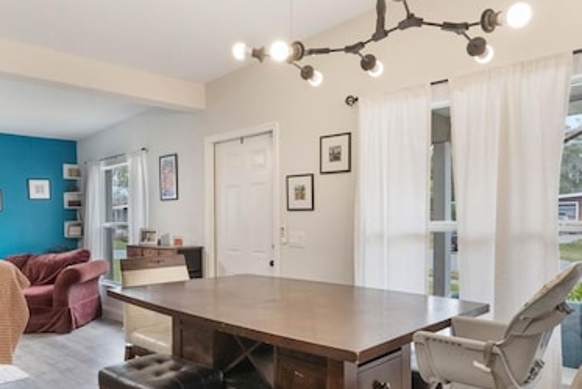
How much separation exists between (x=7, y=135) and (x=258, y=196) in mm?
4783

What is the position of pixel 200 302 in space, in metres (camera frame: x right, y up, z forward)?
(-0.39, -0.47, 1.81)

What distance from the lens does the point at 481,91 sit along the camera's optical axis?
242 centimetres

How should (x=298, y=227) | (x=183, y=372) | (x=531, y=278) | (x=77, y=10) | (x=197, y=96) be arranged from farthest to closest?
(x=197, y=96), (x=298, y=227), (x=77, y=10), (x=531, y=278), (x=183, y=372)

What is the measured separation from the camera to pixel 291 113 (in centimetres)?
361

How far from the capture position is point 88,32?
10.6 feet

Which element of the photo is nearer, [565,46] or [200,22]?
[565,46]

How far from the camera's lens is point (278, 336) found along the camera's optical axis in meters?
1.30

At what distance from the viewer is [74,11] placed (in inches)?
115

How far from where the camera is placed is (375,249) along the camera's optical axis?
2869 millimetres

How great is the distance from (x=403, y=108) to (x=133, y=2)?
1863 mm

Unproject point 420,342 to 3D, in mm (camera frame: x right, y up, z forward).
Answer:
(369, -426, 1204)

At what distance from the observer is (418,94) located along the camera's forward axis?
2705mm

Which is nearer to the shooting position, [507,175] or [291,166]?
[507,175]

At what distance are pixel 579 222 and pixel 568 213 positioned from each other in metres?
0.07

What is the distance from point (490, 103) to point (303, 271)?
1.84 meters

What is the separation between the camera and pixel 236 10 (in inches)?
118

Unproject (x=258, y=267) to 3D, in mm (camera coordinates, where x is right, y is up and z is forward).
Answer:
(-306, -688, 3927)

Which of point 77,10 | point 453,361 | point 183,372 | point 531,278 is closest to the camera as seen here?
point 453,361

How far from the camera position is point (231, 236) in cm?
424

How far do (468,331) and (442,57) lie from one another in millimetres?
1762

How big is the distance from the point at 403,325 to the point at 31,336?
4.68m

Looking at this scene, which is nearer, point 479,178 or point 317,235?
point 479,178
